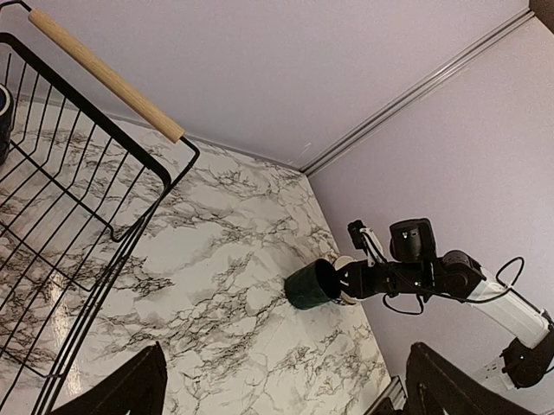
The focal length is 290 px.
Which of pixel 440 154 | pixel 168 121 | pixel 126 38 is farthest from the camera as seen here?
pixel 440 154

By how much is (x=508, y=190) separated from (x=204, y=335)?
76.2cm

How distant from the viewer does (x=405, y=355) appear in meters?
0.71

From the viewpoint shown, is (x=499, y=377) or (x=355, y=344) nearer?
(x=499, y=377)

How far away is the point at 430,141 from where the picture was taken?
0.74 meters

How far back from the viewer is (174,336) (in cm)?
36.3

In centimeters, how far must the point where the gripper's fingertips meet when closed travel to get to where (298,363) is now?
47.0

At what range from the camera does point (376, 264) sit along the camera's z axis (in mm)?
501

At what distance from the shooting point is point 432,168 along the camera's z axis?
734 millimetres

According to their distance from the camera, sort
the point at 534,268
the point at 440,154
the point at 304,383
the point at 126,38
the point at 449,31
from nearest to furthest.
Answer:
the point at 126,38, the point at 304,383, the point at 534,268, the point at 449,31, the point at 440,154

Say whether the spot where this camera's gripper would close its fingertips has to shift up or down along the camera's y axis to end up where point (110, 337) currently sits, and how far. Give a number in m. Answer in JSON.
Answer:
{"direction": "down", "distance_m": 0.101}

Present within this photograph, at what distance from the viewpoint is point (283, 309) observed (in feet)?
1.82

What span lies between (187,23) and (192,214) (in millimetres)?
332

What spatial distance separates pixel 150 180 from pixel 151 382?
0.45 m

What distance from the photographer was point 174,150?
55.4 cm

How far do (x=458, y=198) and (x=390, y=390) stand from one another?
55.0 centimetres

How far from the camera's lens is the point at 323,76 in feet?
2.01

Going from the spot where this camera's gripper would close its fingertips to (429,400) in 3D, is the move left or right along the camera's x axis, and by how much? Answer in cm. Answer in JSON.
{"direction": "right", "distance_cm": 4.8}

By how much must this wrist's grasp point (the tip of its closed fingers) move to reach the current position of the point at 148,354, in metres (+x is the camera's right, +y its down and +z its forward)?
(-0.046, -0.005, -0.010)

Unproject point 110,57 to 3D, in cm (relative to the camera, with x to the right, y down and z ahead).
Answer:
(-28.3, -25.6, 37.6)

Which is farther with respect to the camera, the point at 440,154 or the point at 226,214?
the point at 440,154

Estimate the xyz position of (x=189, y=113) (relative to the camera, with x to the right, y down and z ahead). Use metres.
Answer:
(-0.196, -0.209, 0.570)

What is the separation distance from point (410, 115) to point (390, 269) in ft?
1.75

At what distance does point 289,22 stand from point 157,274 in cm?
48.0

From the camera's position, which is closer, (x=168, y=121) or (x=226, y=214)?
(x=168, y=121)

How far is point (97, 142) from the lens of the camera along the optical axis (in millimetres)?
418

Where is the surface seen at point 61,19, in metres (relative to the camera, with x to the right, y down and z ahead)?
(-0.322, -0.283, 0.276)
